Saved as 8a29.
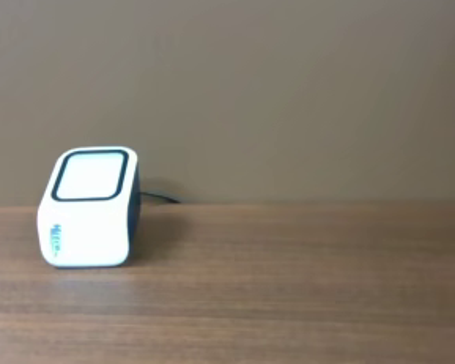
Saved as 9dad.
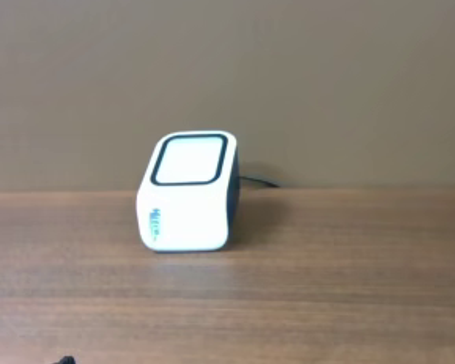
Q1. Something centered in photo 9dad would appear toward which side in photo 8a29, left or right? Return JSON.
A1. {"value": "left"}

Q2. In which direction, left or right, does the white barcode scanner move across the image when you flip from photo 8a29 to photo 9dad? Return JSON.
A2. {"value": "right"}

